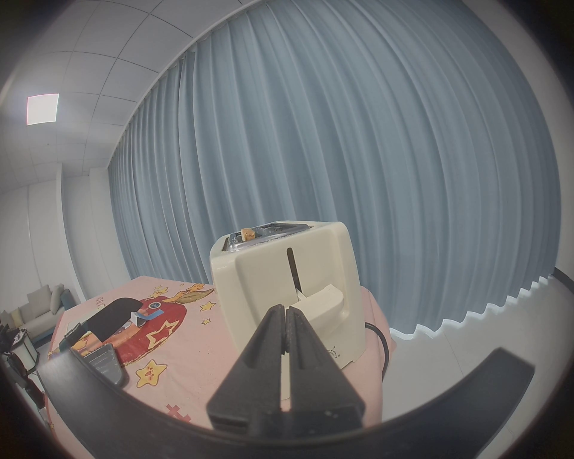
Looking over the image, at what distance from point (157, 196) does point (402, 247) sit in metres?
2.015

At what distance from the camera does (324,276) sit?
0.124m

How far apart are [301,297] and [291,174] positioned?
74.1 centimetres

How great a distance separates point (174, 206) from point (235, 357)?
53.68 inches

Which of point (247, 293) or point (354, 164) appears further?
point (354, 164)

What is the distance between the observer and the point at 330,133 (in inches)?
26.65

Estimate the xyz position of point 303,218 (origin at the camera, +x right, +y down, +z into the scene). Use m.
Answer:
(0.085, -0.055, 0.809)

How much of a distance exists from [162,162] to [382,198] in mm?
1760

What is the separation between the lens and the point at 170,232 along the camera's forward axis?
124.7cm

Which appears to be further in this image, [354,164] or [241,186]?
[241,186]

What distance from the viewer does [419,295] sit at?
0.671 meters

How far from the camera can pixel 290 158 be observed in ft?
2.505

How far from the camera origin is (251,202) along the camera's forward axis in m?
0.890

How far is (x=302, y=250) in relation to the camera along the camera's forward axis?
0.382ft

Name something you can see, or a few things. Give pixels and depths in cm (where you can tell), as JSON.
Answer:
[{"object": "bread", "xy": [247, 234]}, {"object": "toaster", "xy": [268, 268], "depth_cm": 10.6}]

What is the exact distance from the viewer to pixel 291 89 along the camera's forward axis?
27.24 inches

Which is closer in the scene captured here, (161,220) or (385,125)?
(385,125)

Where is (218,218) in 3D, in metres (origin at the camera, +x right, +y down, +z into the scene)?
(-0.472, -0.073, 1.020)
